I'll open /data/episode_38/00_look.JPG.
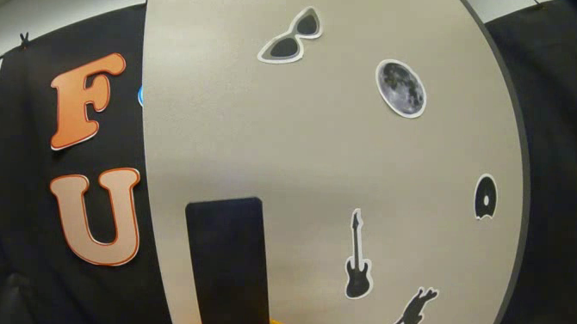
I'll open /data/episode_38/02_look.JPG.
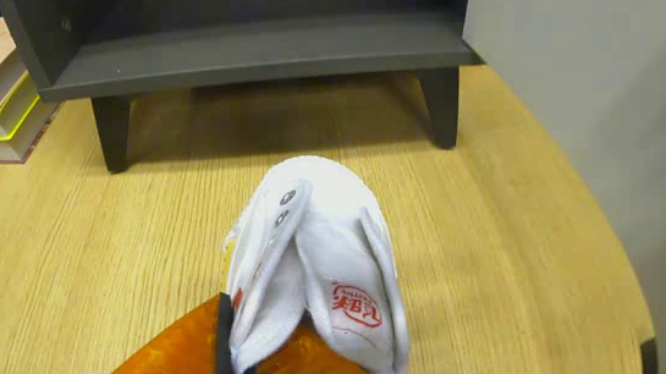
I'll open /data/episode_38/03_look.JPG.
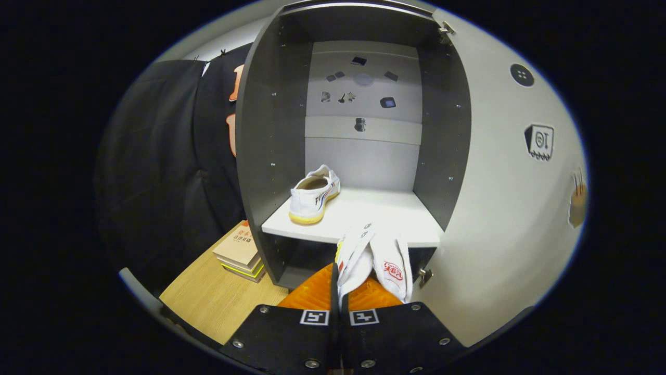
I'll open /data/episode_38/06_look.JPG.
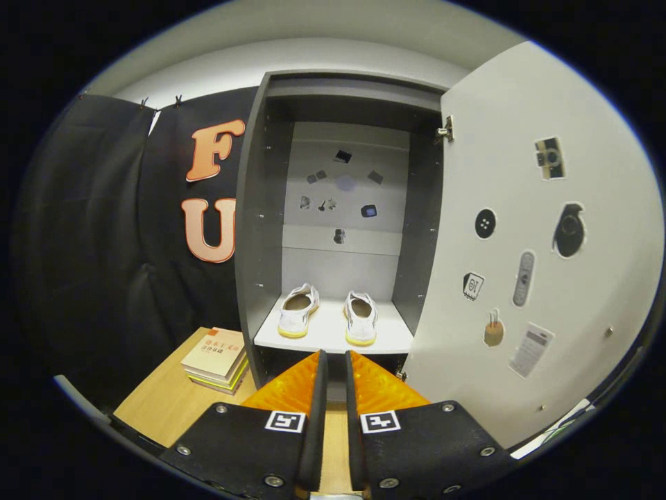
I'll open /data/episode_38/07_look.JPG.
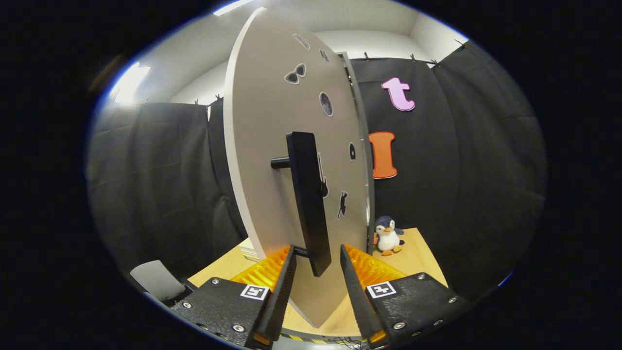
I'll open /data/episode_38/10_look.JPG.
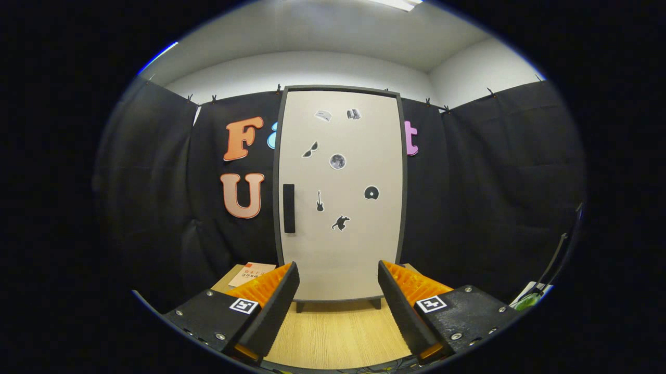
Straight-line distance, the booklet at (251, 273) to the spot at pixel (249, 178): 0.596 m.
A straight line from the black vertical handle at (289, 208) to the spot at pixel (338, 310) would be 0.532 m long.
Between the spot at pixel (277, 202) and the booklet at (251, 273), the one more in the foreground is the spot at pixel (277, 202).
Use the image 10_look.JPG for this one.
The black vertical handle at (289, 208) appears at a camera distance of 0.398 m.
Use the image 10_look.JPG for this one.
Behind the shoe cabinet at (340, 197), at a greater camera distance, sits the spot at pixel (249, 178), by 0.477 m.
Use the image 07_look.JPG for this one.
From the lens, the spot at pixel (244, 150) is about 0.107 m away.
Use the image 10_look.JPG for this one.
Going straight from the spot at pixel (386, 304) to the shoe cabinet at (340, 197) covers 0.579 m.
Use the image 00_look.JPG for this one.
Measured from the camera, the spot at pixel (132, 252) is 0.661 m away.
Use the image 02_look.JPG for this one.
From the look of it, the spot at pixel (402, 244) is 0.300 m from the camera.
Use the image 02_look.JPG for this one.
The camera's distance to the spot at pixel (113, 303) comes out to 0.252 m.
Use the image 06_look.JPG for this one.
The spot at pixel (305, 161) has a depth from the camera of 0.662 m.
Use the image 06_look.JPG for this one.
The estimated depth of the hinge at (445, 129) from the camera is 0.352 m.
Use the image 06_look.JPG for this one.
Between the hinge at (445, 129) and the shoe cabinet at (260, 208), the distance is 0.431 m.
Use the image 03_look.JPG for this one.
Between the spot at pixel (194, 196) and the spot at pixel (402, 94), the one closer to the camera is the spot at pixel (402, 94).
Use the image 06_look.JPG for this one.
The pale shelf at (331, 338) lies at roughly 0.460 m from the camera.
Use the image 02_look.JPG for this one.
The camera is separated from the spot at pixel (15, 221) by 0.294 m.
